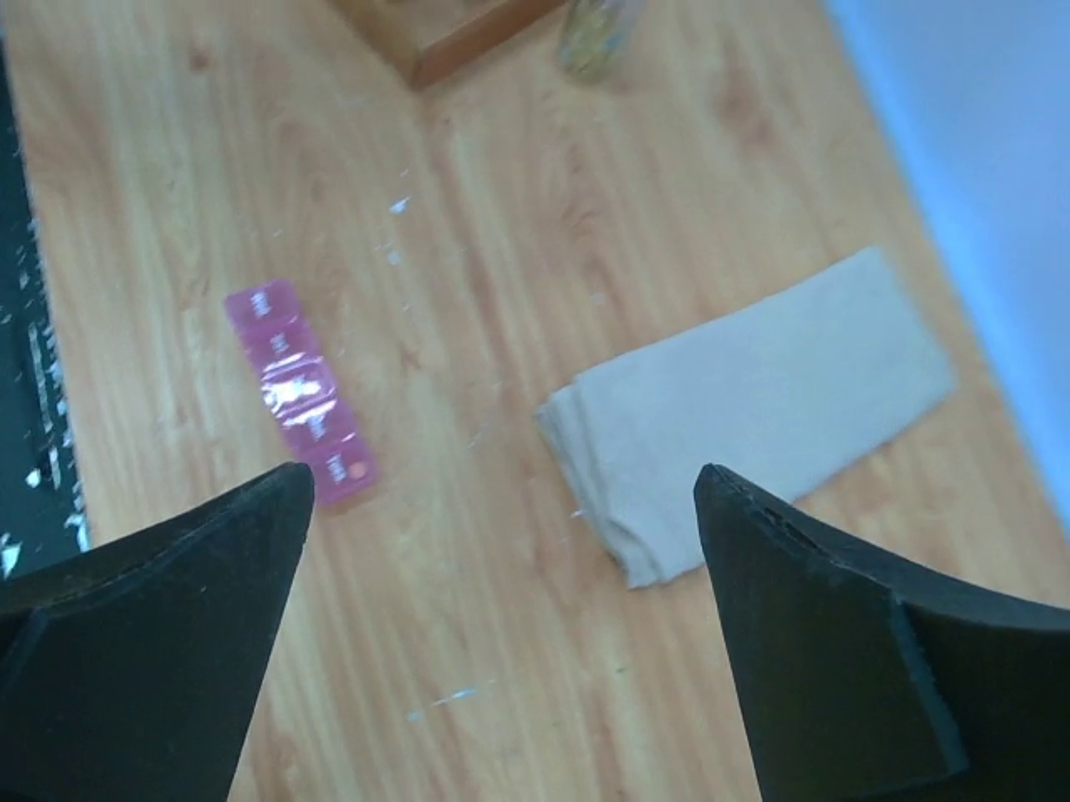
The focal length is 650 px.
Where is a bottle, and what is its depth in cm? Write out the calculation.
Location: (599, 25)
Edge pixels: (564, 28), (624, 43)
Apparent span = √((624 − 564)² + (43 − 28)²) = 62 px
Real span ≈ 5.0 cm
Depth = focal length × real span ÷ apparent span = 650 × 5.0 ÷ 62 = 52.4 cm
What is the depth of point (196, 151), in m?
0.441
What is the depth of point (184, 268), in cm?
41.7
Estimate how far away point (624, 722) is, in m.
0.413
